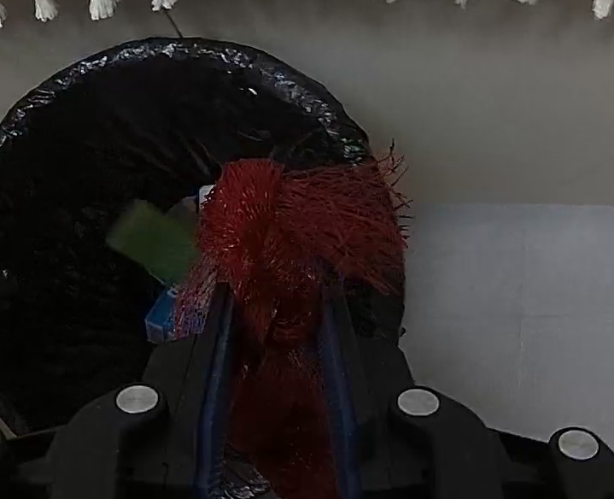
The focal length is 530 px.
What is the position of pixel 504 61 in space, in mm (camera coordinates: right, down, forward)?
(116, -105, 277)

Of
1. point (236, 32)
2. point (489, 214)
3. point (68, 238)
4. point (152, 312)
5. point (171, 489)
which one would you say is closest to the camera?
point (171, 489)

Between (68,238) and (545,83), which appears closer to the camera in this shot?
(545,83)

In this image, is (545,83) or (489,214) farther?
(489,214)

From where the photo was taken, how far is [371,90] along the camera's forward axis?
336mm

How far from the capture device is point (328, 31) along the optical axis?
0.261 meters

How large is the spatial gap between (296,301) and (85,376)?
30.9 cm

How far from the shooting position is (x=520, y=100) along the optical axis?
33.2 centimetres

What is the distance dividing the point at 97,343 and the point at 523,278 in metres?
0.703

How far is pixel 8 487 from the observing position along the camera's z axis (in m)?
0.067

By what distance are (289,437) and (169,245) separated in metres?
0.346

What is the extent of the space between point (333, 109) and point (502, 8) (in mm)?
104

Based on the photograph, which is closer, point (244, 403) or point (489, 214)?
point (244, 403)

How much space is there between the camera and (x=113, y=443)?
7.2 cm

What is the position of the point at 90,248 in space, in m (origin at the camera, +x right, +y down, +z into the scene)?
(-0.179, 0.003, 0.410)

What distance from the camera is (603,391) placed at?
837 mm

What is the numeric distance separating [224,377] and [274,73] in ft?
0.715

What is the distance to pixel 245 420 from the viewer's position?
12.1cm

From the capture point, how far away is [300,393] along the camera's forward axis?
0.121m

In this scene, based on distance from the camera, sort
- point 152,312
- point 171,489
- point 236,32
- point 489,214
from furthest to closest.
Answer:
point 489,214, point 152,312, point 236,32, point 171,489

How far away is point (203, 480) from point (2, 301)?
0.307m

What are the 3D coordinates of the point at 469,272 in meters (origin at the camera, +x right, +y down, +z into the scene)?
(0.273, 0.044, 0.860)

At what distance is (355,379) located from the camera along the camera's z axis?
0.091 m
